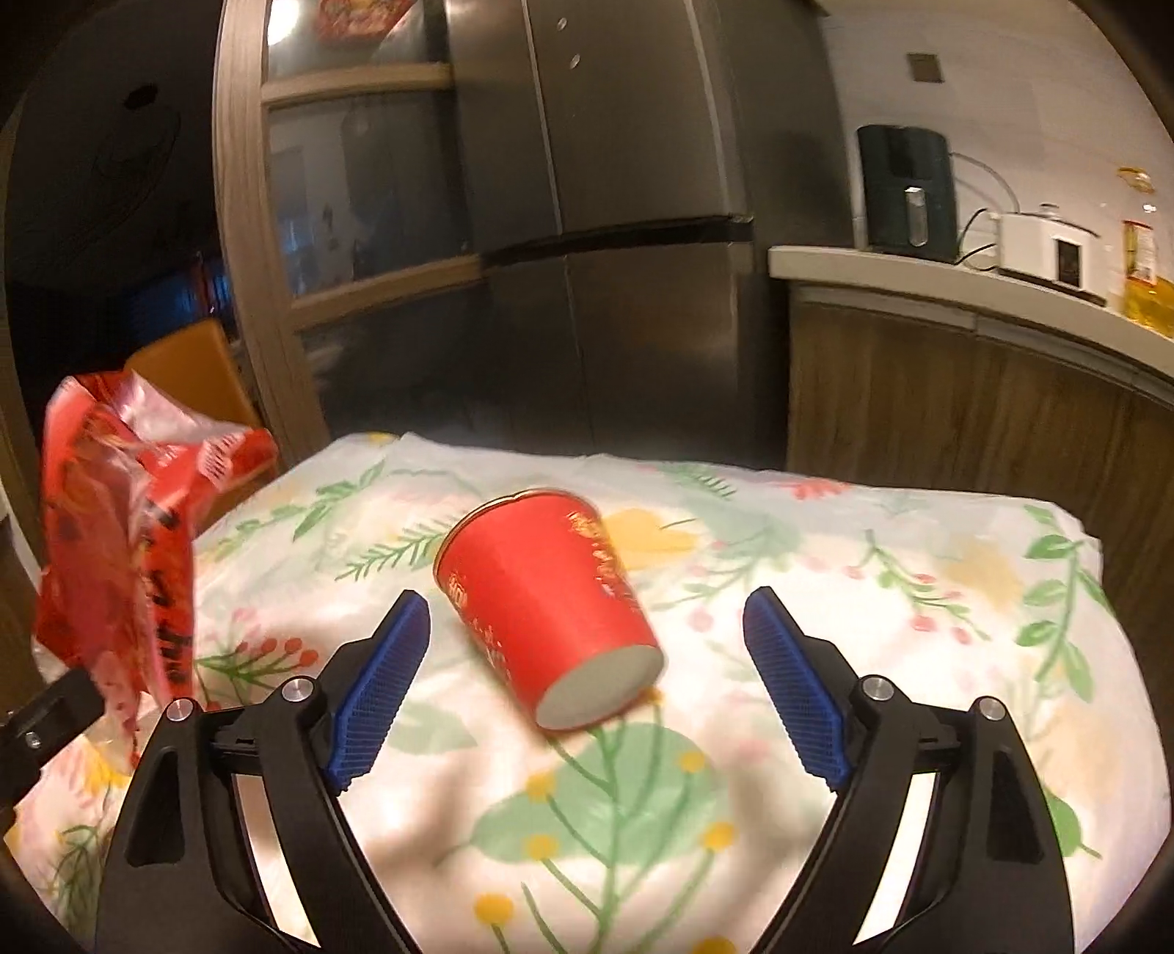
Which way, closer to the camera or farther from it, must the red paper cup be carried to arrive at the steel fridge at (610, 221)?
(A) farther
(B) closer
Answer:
(A)
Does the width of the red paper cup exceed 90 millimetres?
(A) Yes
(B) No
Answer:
(B)
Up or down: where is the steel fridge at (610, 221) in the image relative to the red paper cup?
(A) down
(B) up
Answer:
(B)
